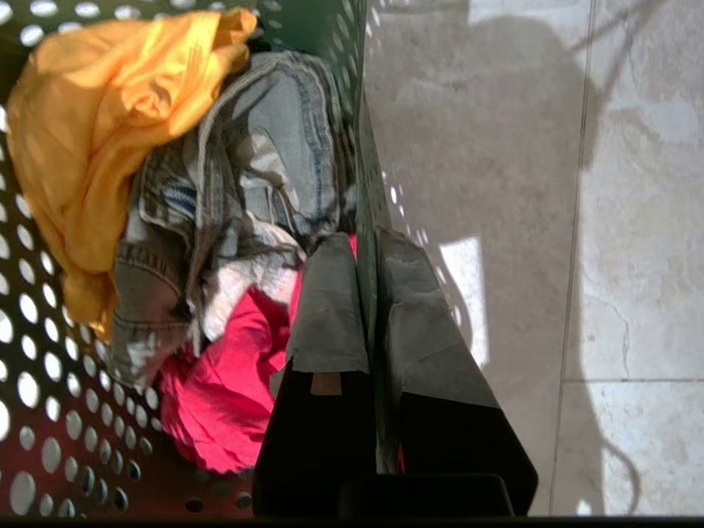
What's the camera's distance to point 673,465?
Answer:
around 49.8 cm
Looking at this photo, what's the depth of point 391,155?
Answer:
around 44.0 cm
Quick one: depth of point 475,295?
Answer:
around 46.7 cm
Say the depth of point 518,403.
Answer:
around 49.1 cm
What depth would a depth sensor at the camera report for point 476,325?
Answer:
around 47.3 cm
